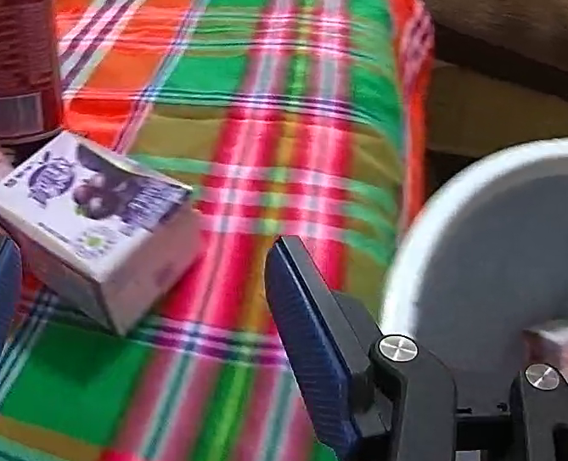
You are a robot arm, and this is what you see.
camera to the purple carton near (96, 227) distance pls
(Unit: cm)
That's 17.0 centimetres.
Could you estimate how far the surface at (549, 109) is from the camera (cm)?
Depth: 58.4 centimetres.
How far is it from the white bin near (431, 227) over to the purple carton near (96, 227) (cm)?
roughly 13.5 centimetres
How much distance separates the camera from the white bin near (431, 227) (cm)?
The depth is 21.8 centimetres.
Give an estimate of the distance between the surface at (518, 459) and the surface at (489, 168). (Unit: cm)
Approximately 19.4 centimetres.
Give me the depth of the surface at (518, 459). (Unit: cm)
It's about 7.0 centimetres away.
